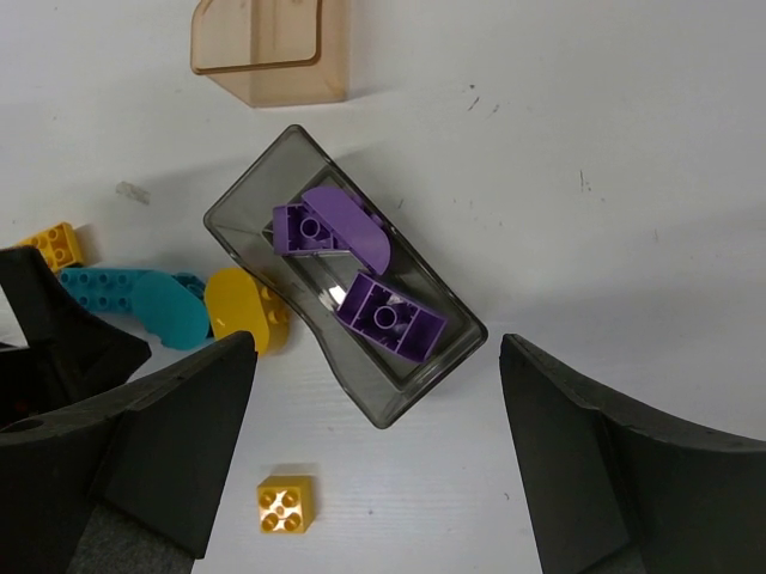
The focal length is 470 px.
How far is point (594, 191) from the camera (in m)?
0.293
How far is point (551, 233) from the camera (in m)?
0.297
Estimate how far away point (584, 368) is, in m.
0.293
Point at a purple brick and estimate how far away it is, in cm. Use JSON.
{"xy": [387, 317], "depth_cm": 27.9}
